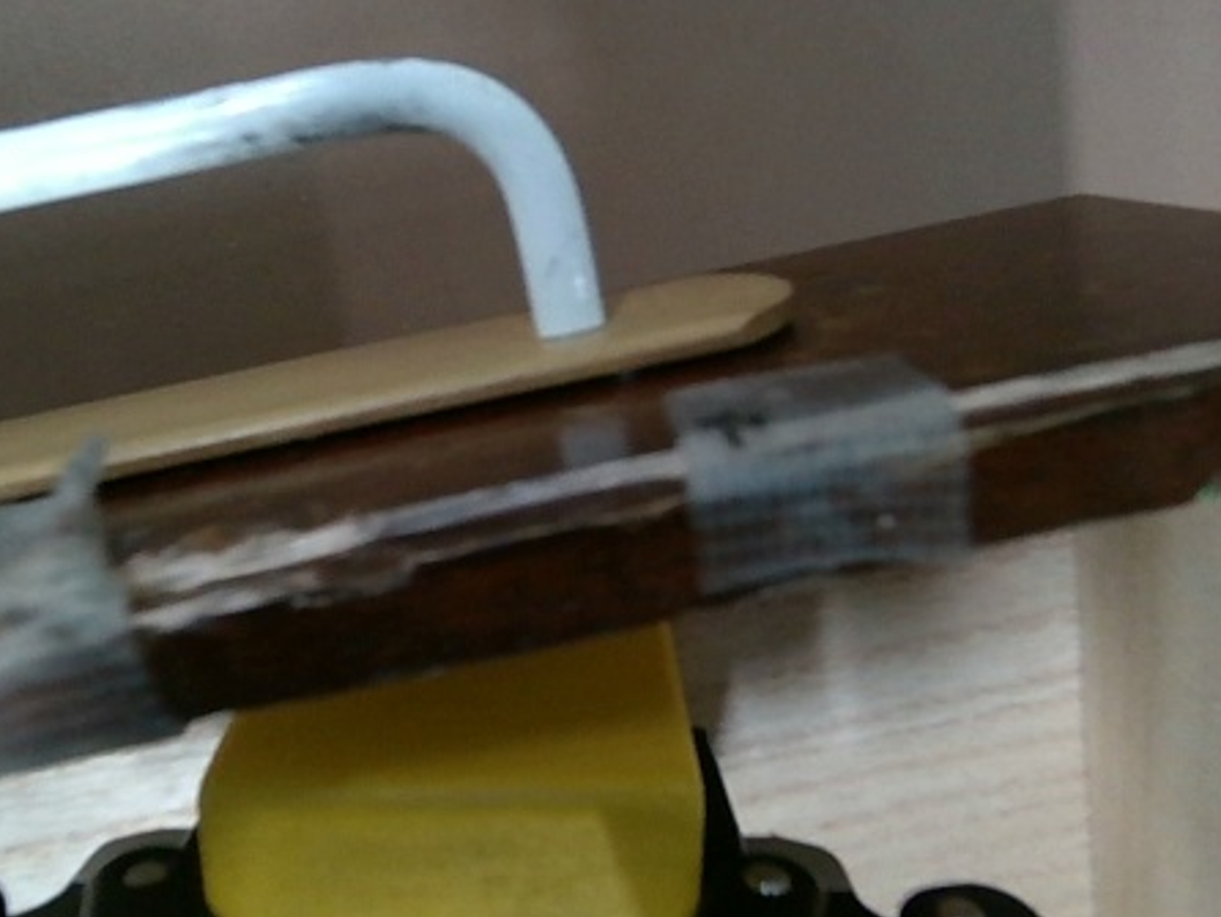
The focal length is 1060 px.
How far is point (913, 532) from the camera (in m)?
0.078
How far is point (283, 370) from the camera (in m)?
0.127
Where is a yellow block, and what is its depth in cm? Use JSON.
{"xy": [453, 860], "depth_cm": 10.7}
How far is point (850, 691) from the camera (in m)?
0.165
